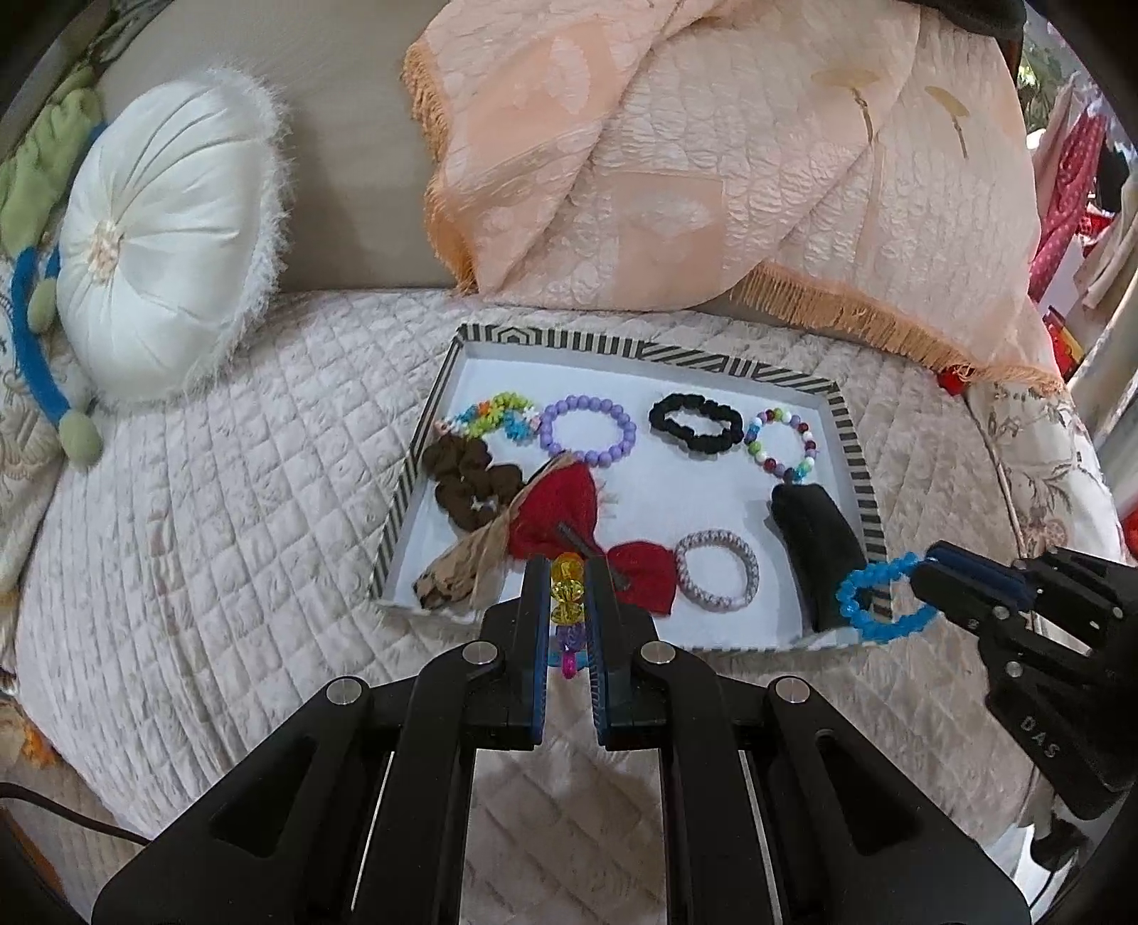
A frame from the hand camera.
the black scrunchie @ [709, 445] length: 7.3 centimeters.
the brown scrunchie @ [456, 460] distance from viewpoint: 27.9 centimeters.
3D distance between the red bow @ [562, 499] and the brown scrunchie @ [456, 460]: 7.8 centimeters.
